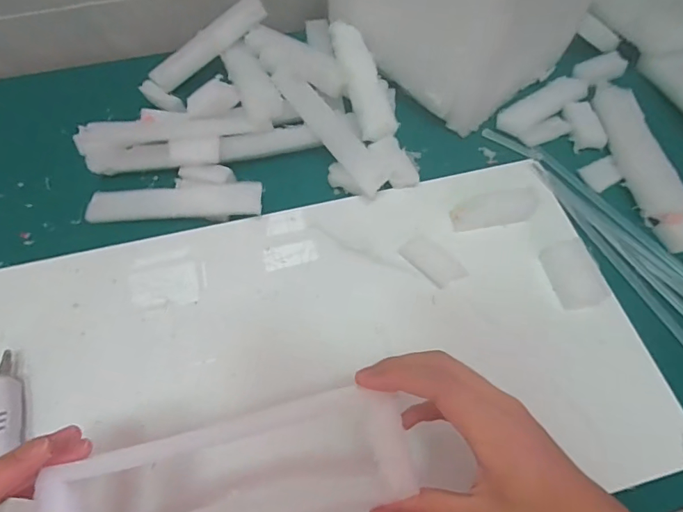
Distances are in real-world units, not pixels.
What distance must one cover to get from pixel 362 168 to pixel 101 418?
0.304 metres

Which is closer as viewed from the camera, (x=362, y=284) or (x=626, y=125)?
(x=362, y=284)

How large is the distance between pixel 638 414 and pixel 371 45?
1.413 ft

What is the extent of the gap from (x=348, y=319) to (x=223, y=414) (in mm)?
125

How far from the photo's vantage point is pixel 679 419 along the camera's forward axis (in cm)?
34.9

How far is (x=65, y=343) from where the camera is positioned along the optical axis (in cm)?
36.9

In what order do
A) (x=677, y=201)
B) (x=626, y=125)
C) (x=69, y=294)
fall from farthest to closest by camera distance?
(x=626, y=125)
(x=677, y=201)
(x=69, y=294)

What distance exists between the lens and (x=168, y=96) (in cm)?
49.5

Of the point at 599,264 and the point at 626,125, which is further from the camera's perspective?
the point at 626,125

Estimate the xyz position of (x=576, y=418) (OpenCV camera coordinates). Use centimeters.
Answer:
(18.4, 12.7, 35.1)

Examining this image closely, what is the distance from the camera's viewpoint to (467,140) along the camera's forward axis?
1.623ft

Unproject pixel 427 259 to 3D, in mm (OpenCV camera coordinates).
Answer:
(79, 3, 411)

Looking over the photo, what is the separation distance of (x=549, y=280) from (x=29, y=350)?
1.466ft

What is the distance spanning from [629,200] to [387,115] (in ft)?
0.843

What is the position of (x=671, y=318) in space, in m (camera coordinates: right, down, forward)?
(0.292, 0.056, 0.398)

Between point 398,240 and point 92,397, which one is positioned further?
point 398,240

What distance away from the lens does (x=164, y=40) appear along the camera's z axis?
0.589 metres

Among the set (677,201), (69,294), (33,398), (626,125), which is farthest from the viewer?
(626,125)

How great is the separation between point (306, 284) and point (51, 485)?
23.3 cm

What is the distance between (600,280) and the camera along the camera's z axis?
1.315 feet

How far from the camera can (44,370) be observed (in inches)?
14.18

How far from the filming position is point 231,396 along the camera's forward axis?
35.5 cm

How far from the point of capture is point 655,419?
13.71 inches
